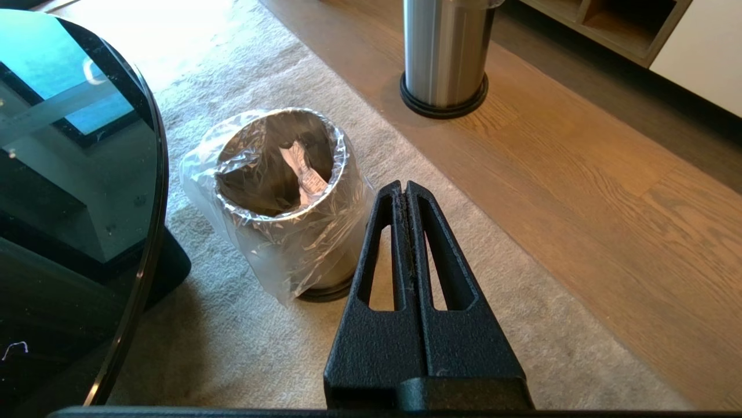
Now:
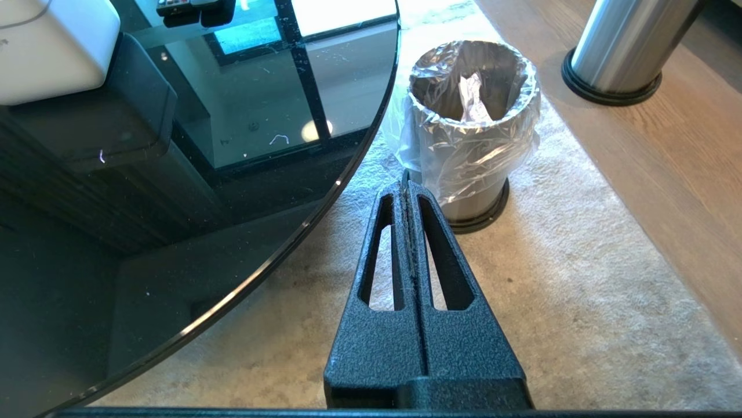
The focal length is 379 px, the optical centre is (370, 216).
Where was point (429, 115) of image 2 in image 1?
[242, 216]
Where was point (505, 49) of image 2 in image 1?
[312, 115]
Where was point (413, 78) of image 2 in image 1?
[219, 175]
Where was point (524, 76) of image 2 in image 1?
[335, 141]
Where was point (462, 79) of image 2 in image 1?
[283, 150]
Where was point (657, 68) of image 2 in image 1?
[480, 72]
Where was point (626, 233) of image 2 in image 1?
[495, 245]
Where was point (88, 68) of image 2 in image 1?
out of view
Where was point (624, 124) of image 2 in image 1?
[468, 133]
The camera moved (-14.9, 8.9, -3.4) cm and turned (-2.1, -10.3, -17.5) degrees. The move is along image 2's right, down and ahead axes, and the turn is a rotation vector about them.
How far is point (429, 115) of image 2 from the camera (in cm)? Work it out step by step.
Match in image 1: (242, 216)
Lens distortion: small
Corrected for the turn = (242, 216) rotated by (2.1, 10.3, 17.5) degrees = (321, 176)
Disparity in x = 321 - 429 = -108 px
Pixels from centre = 321 - 370 = -49 px
Depth = (focal length * move right - pixels from centre * move ahead) / disparity = (379 * (-14.9) - (-49) * (-3.4)) / (-108) = (-5647.1 - 166.6) / (-108) = -5813.7 / (-108) = 53.8 cm
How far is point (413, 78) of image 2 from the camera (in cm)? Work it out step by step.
Match in image 1: (219, 175)
Lens distortion: small
Corrected for the turn = (219, 175) rotated by (2.1, 10.3, 17.5) degrees = (312, 132)
Disparity in x = 312 - 413 = -101 px
Pixels from centre = 312 - 370 = -58 px
Depth = (focal length * move right - pixels from centre * move ahead) / disparity = (379 * (-14.9) - (-58) * (-3.4)) / (-101) = (-5647.1 - 197.2) / (-101) = -5844.3 / (-101) = 57.9 cm
